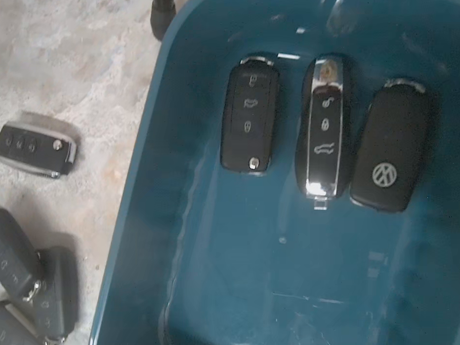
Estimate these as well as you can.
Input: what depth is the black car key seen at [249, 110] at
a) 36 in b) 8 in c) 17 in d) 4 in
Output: b
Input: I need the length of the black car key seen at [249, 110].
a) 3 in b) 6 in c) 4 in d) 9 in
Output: a
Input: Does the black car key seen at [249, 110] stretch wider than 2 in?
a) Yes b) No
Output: b
